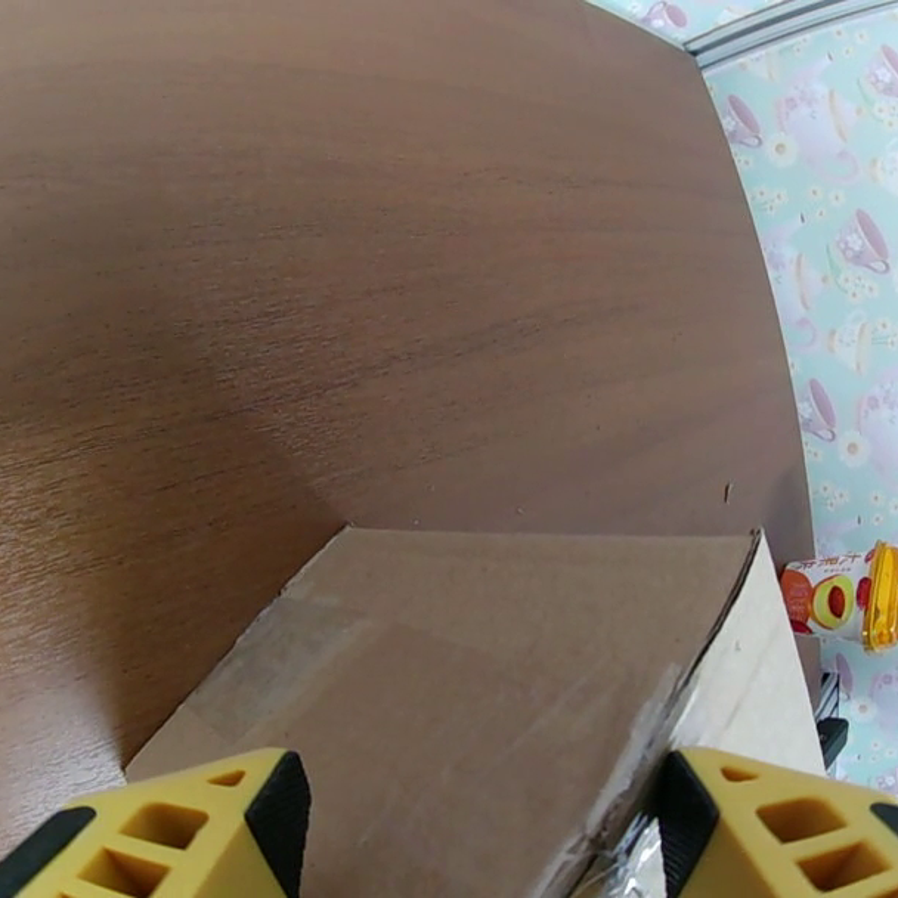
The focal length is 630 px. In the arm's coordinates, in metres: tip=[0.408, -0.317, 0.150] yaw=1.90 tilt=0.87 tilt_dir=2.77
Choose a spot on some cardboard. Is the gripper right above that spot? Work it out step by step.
Cardboard: at (488, 665)
Going straight down, the gripper lands at: (292, 675)
Gap right in the image ≈ 0.023 m
Gap up in the image ≈ 0.011 m
Image right, in the arm's axes = (cos(yaw), sin(yaw)) = (cos(1.90), sin(1.90)) = (-0.323, 0.946)
Image up, in the arm's axes = (-sin(yaw), cos(yaw)) = (-0.946, -0.323)
Move = gap right × image right + gap up × image up = 0.023 × (-0.323, 0.946) + 0.011 × (-0.946, -0.323) = (-0.018, 0.018) m
Target = tip + move = (0.408, -0.317) + (-0.018, 0.018) = (0.390, -0.299) m
Distance to move = √((-0.018)² + 0.018²) = 0.025 m
Lined up (within 0.02 m)? 0.025 ≥ 0.02, so no
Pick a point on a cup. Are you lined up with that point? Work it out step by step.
Cup: at (849, 595)
Going straight down, the gripper lands at: (292, 675)
Gap right in the image ≈ 0.440 m
Gap up in the image ≈ -0.006 m (measured parallel to the ground, though from here the point appears above the landing spot)
Image right, in the arm's axes = (cos(yaw), sin(yaw)) = (cos(1.90), sin(1.90)) = (-0.323, 0.946)
Image up, in the arm's axes = (-sin(yaw), cos(yaw)) = (-0.946, -0.323)
Move = gap right × image right + gap up × image up = 0.440 × (-0.323, 0.946) + (-0.006) × (-0.946, -0.323) = (-0.136, 0.418) m
Target = tip + move = (0.408, -0.317) + (-0.136, 0.418) = (0.272, 0.101) m
Distance to move = √((-0.136)² + 0.418²) = 0.440 m
Lined up (within 0.02 m)? 0.440 ≥ 0.02, so no
